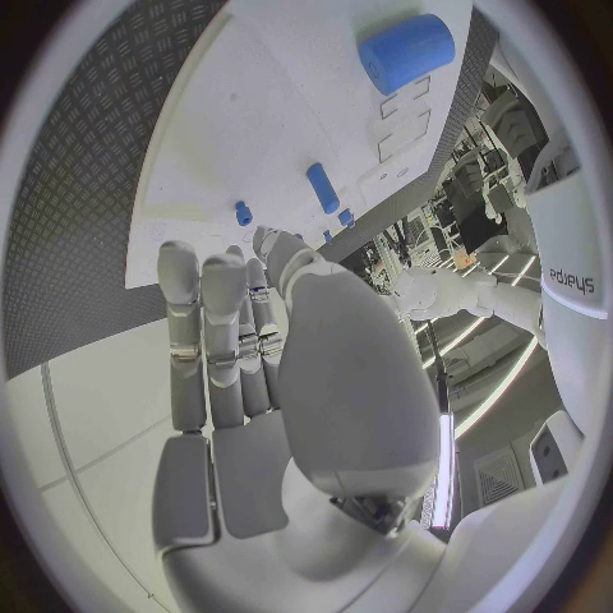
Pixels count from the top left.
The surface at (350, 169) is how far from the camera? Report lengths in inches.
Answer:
7.1 in.
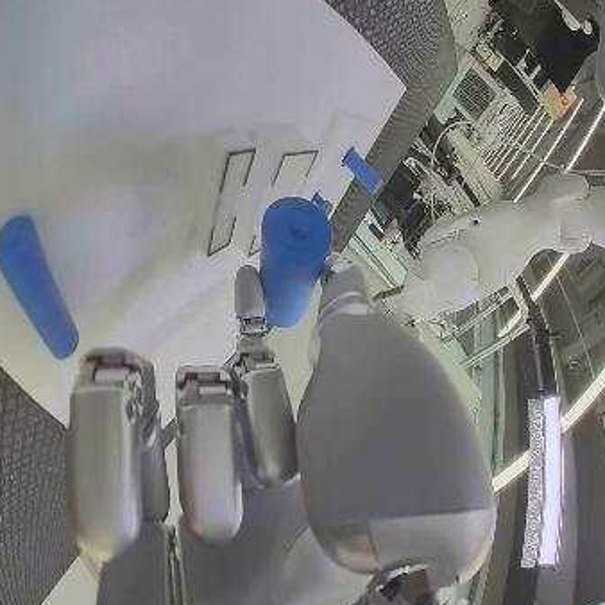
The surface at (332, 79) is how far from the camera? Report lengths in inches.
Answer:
5.3 in.
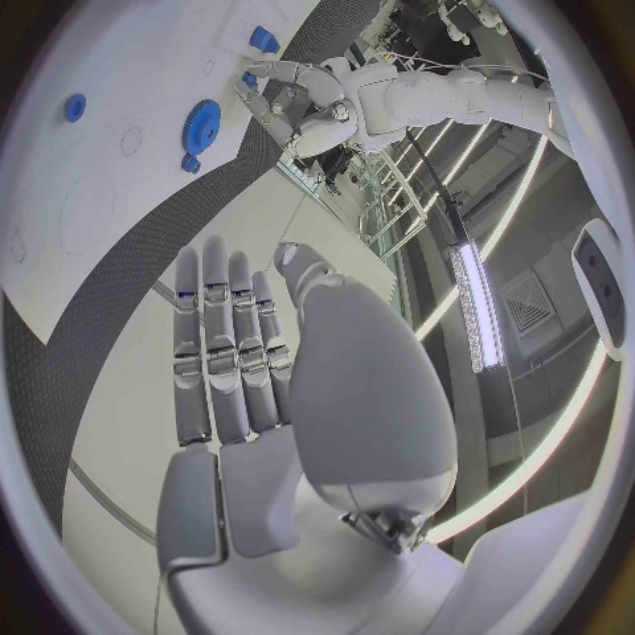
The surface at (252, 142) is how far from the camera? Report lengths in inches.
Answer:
12.1 in.
